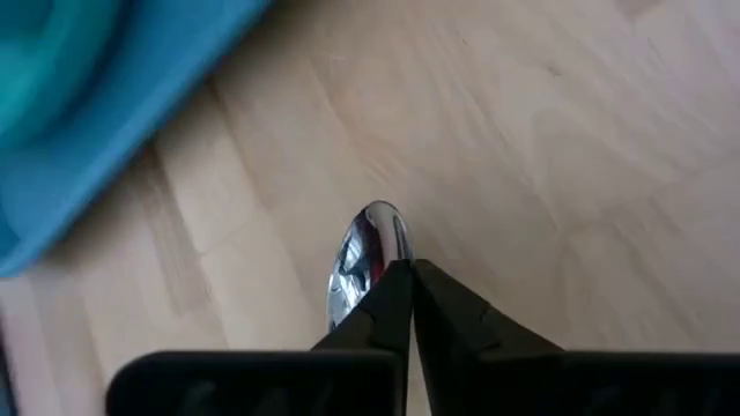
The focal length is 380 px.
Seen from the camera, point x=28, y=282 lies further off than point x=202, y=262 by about 2.6in.
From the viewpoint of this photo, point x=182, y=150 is 7.4in away.
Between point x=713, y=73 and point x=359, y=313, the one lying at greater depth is point x=713, y=73.
